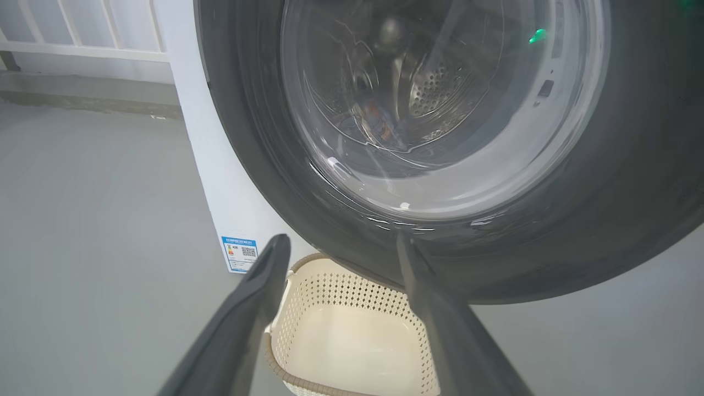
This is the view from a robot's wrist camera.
Query: Point x=287, y=331 or point x=106, y=269: which one is nearer the camera?
1. point x=287, y=331
2. point x=106, y=269
Result: 1. point x=287, y=331
Query: What is the distance between point x=111, y=214 and point x=287, y=331, measured point to point?
1. 59.4 centimetres
2. 27.3 centimetres
3. 12.5 centimetres
Result: 1. 59.4 centimetres
Query: Tell me the distance between the camera and point x=76, y=365.
1. 76.8 centimetres
2. 42.0 centimetres
Result: 2. 42.0 centimetres
Query: What's the as-the-crow-flies distance from point x=106, y=269 to point x=146, y=97?
1. 78.0 centimetres
2. 134.9 centimetres
Result: 1. 78.0 centimetres
Query: What depth would a depth sensor at the camera report for point x=243, y=195?
1. 44.6 centimetres
2. 179.0 centimetres
3. 358.8 centimetres
4. 89.3 centimetres
Result: 1. 44.6 centimetres
Query: Report the depth value at point x=146, y=97.
1. 104.2 centimetres
2. 58.8 centimetres
Result: 1. 104.2 centimetres
